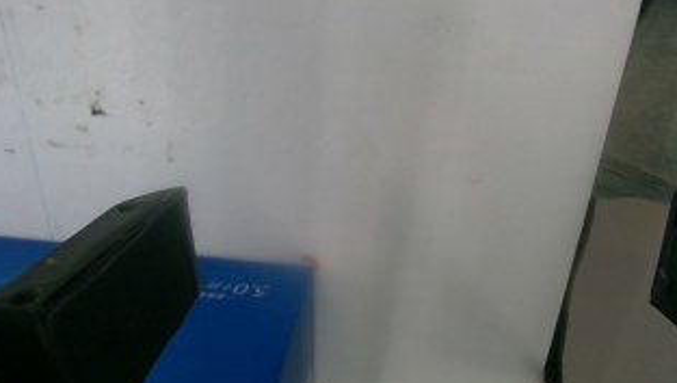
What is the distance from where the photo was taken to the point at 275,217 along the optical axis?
0.261m

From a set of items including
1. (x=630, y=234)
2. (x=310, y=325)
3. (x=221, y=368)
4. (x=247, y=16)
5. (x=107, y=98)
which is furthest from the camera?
(x=630, y=234)

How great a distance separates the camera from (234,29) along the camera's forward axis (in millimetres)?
225

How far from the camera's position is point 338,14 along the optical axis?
0.216 meters

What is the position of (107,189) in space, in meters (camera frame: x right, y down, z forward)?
(-0.125, -0.001, 0.266)

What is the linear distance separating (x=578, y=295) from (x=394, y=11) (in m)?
0.965

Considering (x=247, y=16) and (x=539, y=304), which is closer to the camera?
(x=247, y=16)

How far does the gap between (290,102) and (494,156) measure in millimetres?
106

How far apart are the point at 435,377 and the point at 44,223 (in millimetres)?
248

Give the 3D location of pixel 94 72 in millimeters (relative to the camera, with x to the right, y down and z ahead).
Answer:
(-120, -59, 241)

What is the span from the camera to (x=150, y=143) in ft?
0.829

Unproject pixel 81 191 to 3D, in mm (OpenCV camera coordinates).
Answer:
(-140, 0, 268)

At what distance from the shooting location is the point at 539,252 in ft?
0.821

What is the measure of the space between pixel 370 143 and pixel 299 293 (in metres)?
0.085

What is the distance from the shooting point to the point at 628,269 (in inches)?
37.27

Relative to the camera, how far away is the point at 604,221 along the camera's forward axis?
2.978 feet

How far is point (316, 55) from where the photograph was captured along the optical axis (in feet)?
0.737

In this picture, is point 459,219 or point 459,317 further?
point 459,317

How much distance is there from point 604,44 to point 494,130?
0.207 ft

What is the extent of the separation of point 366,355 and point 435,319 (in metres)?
0.050

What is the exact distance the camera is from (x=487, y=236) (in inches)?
9.87

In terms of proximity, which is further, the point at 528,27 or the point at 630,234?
the point at 630,234

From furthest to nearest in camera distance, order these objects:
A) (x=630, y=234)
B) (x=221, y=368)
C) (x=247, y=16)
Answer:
(x=630, y=234) → (x=247, y=16) → (x=221, y=368)
